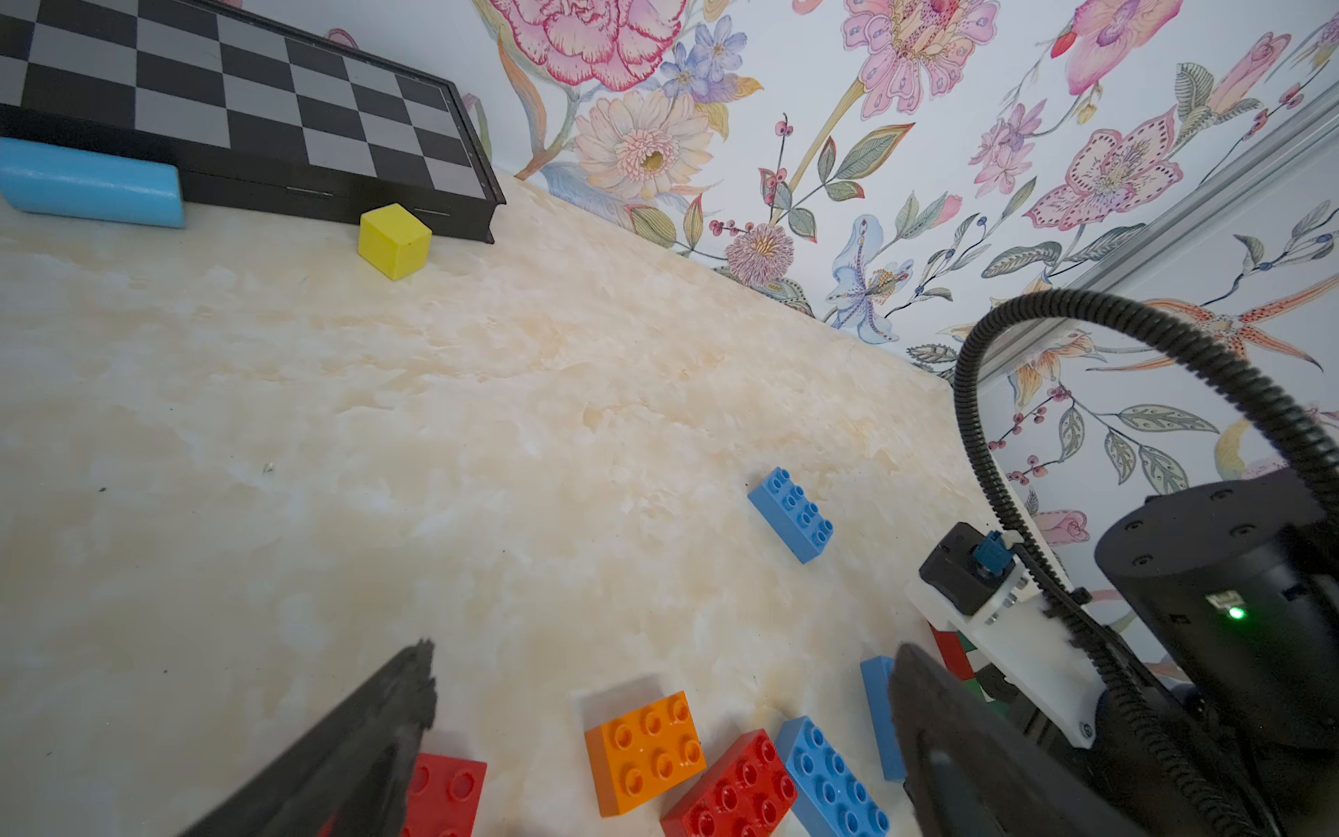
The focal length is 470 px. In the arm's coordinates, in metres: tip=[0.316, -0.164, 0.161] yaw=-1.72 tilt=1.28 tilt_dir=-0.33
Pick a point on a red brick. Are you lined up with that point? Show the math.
Red brick: pixel (441, 793)
Where the gripper would land, going straight down: (491, 773)
Offset right in the picture ~ -0.016 m
Offset up in the picture ~ -0.006 m
Picture right, in the arm's axes = (cos(yaw), sin(yaw)) = (cos(-1.72), sin(-1.72)) = (-0.149, -0.989)
Picture up, in the arm's axes = (-sin(yaw), cos(yaw)) = (0.989, -0.149)
Move = offset right * picture right + offset up * picture up = -0.016 * (-0.149, -0.989) + (-0.006) * (0.989, -0.149) = (-0.004, 0.017) m
Target = tip + move = (0.316, -0.164) + (-0.004, 0.017) = (0.312, -0.147) m
Distance to move = sqrt((-0.004)**2 + 0.017**2) = 0.017 m
Lined up (within 0.02 m)? 0.017 < 0.02, so yes
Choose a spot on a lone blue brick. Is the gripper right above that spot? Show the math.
Lone blue brick: pixel (790, 515)
Where the gripper would land, going straight down: (491, 773)
Offset right in the picture ~ 0.183 m
Offset up in the picture ~ 0.158 m
Picture right, in the arm's axes = (cos(yaw), sin(yaw)) = (cos(-1.72), sin(-1.72)) = (-0.149, -0.989)
Picture up, in the arm's axes = (-sin(yaw), cos(yaw)) = (0.989, -0.149)
Move = offset right * picture right + offset up * picture up = 0.183 * (-0.149, -0.989) + 0.158 * (0.989, -0.149) = (0.129, -0.205) m
Target = tip + move = (0.316, -0.164) + (0.129, -0.205) = (0.445, -0.369) m
Distance to move = sqrt(0.129**2 + (-0.205)**2) = 0.242 m
Lined up (within 0.02 m)? 0.242 >= 0.02, so no
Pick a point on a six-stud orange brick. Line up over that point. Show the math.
Six-stud orange brick: pixel (646, 745)
Where the gripper would land, going straight down: (491, 773)
Offset right in the picture ~ 0.065 m
Offset up in the picture ~ 0.013 m
Picture right, in the arm's axes = (cos(yaw), sin(yaw)) = (cos(-1.72), sin(-1.72)) = (-0.149, -0.989)
Picture up, in the arm's axes = (-sin(yaw), cos(yaw)) = (0.989, -0.149)
Move = offset right * picture right + offset up * picture up = 0.065 * (-0.149, -0.989) + 0.013 * (0.989, -0.149) = (0.003, -0.066) m
Target = tip + move = (0.316, -0.164) + (0.003, -0.066) = (0.319, -0.230) m
Distance to move = sqrt(0.003**2 + (-0.066)**2) = 0.066 m
Lined up before the move (within 0.02 m)? 0.066 >= 0.02, so no
